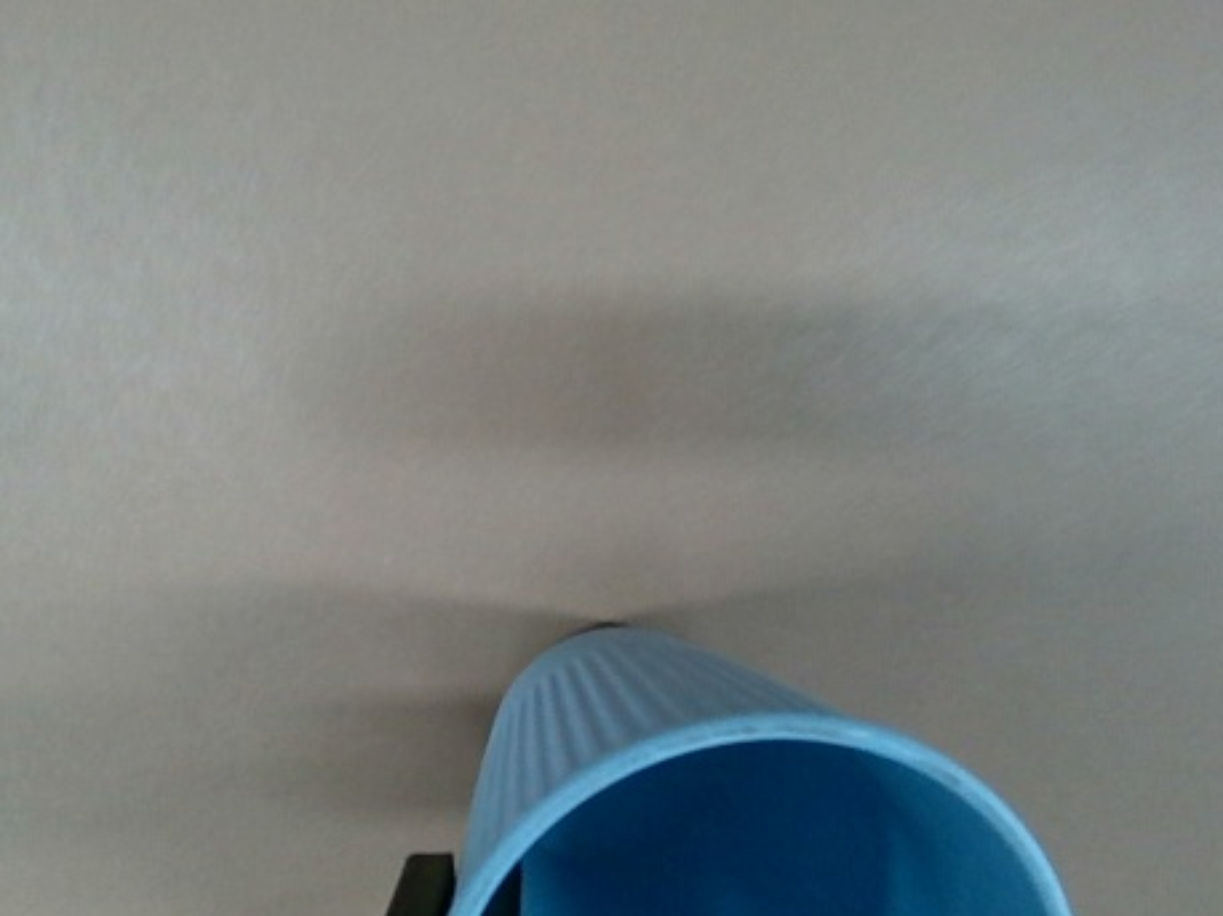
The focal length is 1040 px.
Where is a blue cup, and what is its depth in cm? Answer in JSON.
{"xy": [754, 847], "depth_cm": 20.7}
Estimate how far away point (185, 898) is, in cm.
23.5
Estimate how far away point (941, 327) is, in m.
0.222
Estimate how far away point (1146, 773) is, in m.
0.248
